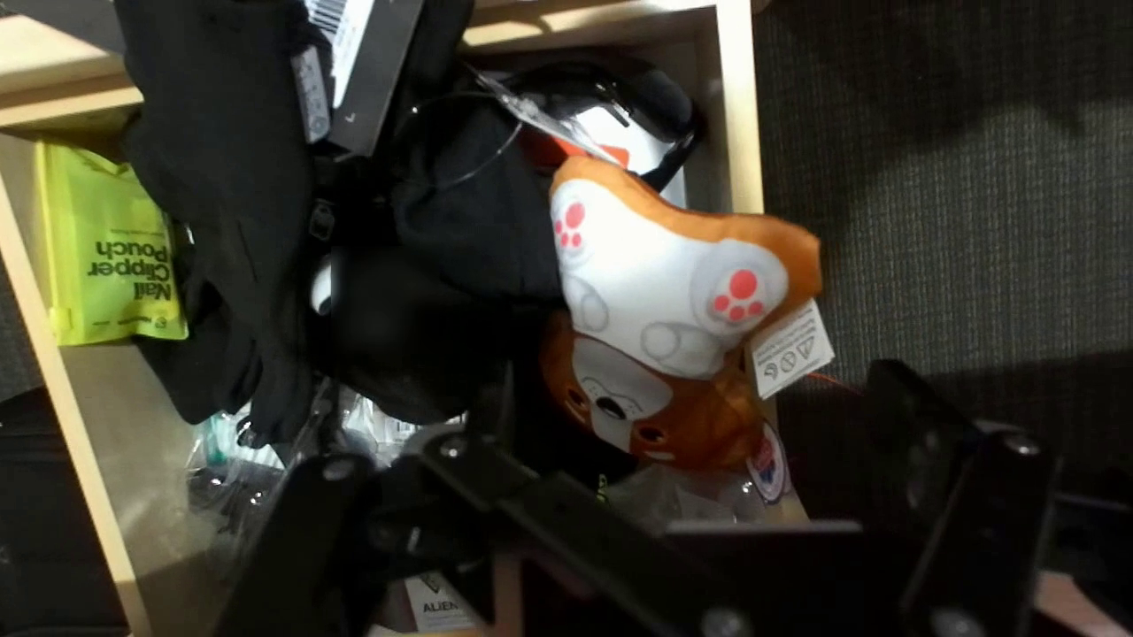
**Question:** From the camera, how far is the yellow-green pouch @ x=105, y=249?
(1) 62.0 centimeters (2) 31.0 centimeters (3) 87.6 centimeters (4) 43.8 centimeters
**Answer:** (2) 31.0 centimeters

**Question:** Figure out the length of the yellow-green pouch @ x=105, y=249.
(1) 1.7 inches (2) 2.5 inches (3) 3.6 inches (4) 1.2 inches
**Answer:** (3) 3.6 inches

